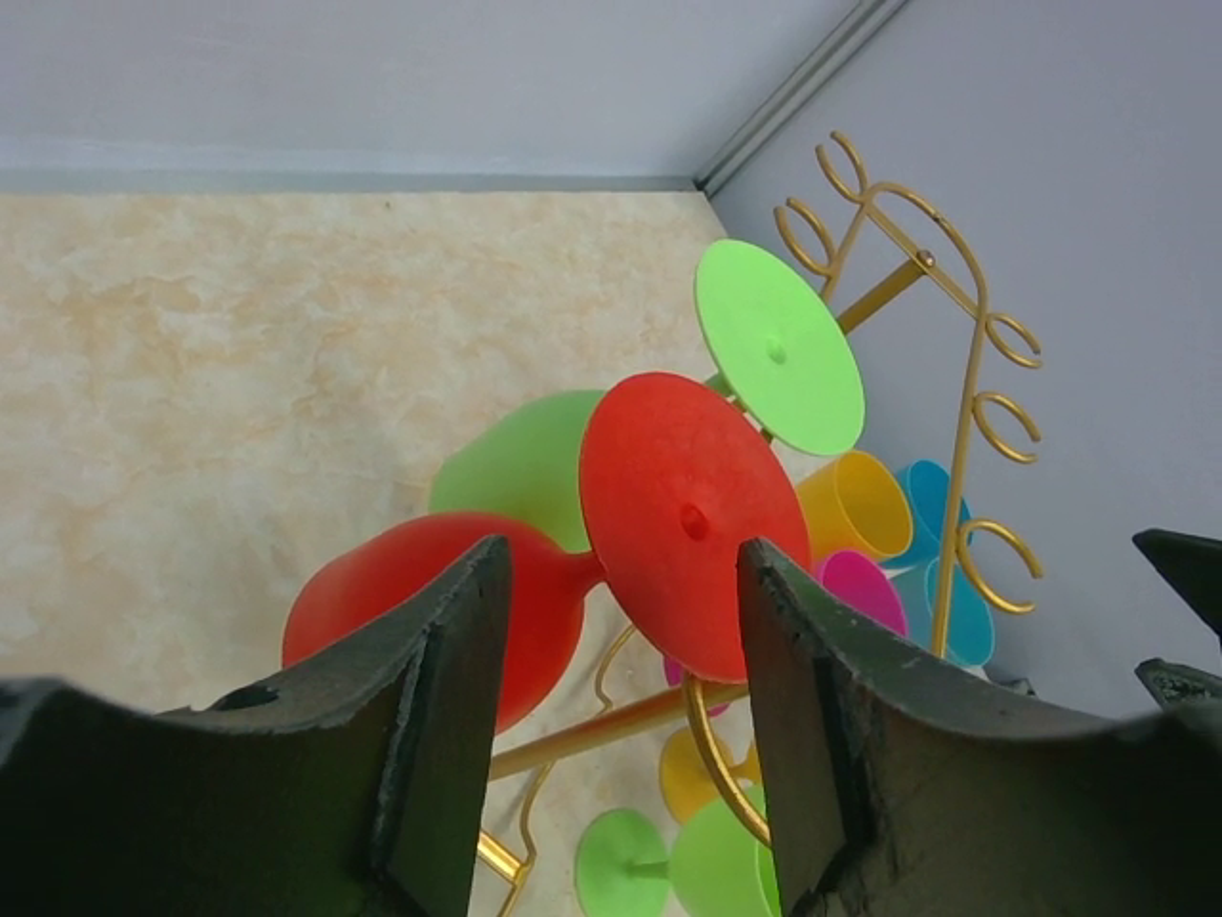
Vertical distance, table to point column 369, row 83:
70 millimeters.
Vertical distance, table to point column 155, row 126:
16 millimeters.
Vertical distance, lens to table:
453 millimeters.
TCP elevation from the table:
341 millimeters.
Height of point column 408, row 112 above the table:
46 millimeters.
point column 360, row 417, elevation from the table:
0 millimeters.
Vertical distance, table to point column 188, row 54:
77 millimeters.
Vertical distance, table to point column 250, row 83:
59 millimeters.
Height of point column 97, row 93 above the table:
40 millimeters.
